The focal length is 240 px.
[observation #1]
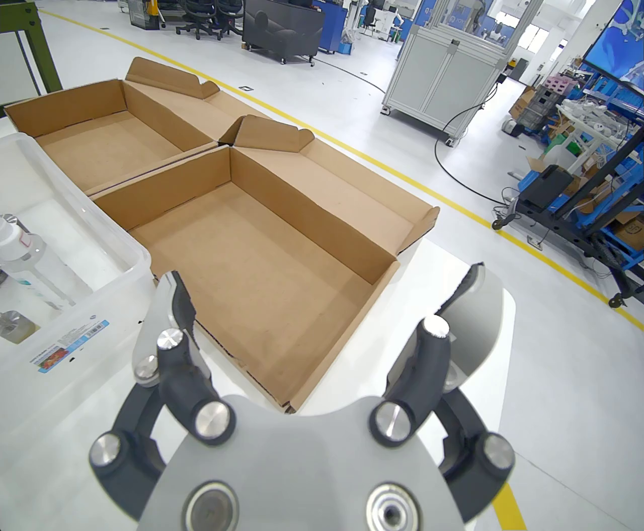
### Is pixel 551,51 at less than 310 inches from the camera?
Yep

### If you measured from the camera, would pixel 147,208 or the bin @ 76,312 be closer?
The bin @ 76,312

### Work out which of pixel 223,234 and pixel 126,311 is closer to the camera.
Pixel 126,311

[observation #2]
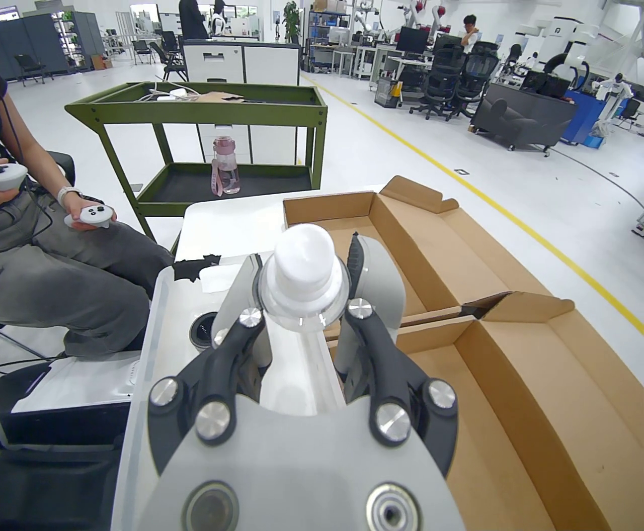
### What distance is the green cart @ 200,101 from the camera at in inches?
Roughly 24.6 inches

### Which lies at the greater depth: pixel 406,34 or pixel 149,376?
Pixel 406,34

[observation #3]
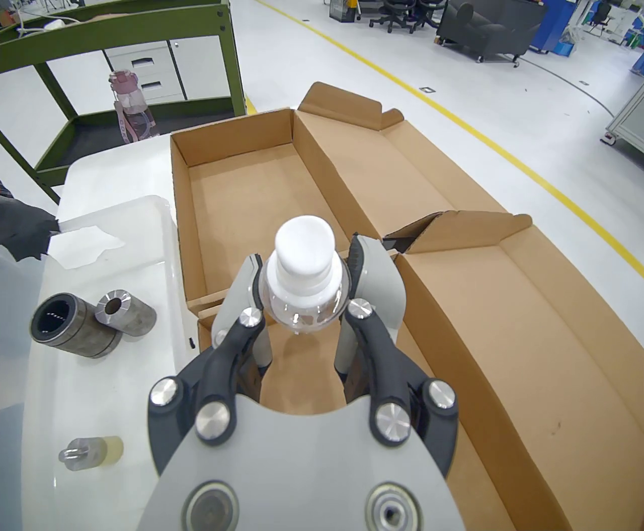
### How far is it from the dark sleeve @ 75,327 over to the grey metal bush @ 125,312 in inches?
Roughly 1.7 inches

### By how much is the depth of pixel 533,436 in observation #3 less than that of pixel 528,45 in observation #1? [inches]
172.6 inches

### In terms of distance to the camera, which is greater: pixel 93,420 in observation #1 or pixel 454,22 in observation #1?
Pixel 454,22 in observation #1

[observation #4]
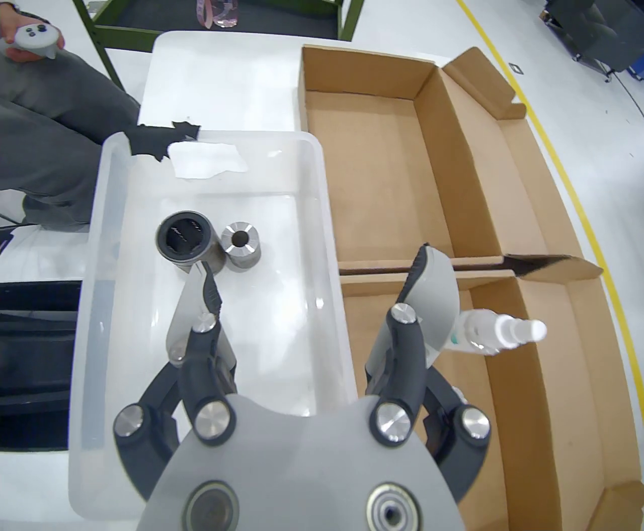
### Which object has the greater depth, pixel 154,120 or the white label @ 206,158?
Pixel 154,120

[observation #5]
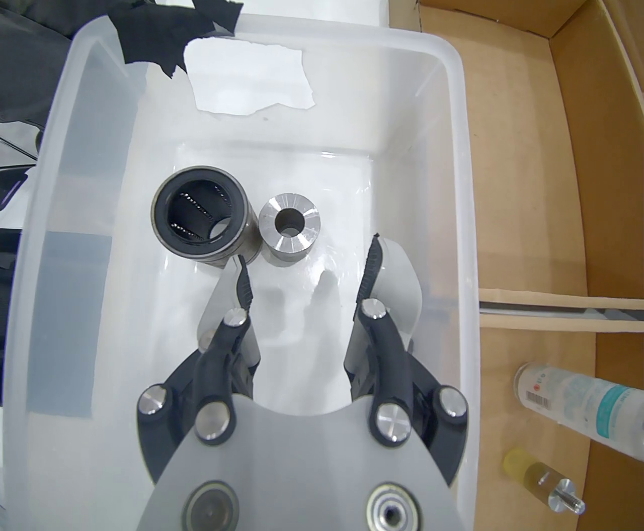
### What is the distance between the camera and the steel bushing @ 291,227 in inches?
Roughly 6.7 inches

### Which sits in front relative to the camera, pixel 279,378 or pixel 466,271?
Pixel 466,271

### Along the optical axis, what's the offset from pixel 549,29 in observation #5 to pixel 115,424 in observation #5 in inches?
Roughly -2.7 inches

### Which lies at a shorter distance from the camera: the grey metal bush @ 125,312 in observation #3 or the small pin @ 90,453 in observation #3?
The small pin

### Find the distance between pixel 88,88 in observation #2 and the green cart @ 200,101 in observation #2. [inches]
Roughly 195.8 inches

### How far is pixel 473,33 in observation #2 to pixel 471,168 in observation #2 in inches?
Roughly 91.6 inches

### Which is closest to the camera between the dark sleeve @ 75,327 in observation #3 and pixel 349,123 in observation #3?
The dark sleeve @ 75,327 in observation #3

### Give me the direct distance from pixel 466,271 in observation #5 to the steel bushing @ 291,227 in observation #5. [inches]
Roughly 4.3 inches

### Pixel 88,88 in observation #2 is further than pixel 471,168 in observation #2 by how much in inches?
Roughly 46.1 inches

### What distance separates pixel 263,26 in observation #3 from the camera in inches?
Roughly 121.4 inches

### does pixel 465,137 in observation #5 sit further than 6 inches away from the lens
Nope

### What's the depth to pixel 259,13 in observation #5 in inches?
Roughly 9.0 inches

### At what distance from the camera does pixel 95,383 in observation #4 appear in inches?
Roughly 6.5 inches

